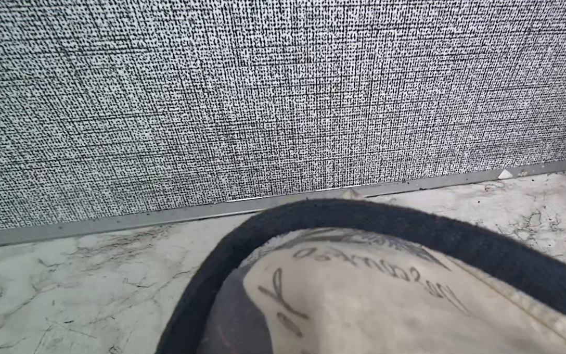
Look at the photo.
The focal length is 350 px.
(1) Please report the distance between the lens and the spot at column 432, row 123. Roughly is fine. Say it as you would aloud.
Solution: forty-six centimetres
(2) What's the depth of the spot at column 28, row 133 in this frame? Roughly is fine. Say it as you would aloud.
Solution: forty-three centimetres
(3) From the spot at column 475, row 70, how far is the spot at column 473, row 128? Roughly is fine. Say it as you would aloud.
Solution: eight centimetres
(4) distance from the spot at column 28, row 133 to the spot at column 536, row 100? Roughly is fine. Say it as you would aloud.
Solution: sixty-two centimetres
(5) Tell me how far into the scene the spot at column 536, row 100 sits, measured from the camera. Roughly is fine. Say it as you would aloud.
Solution: forty-five centimetres
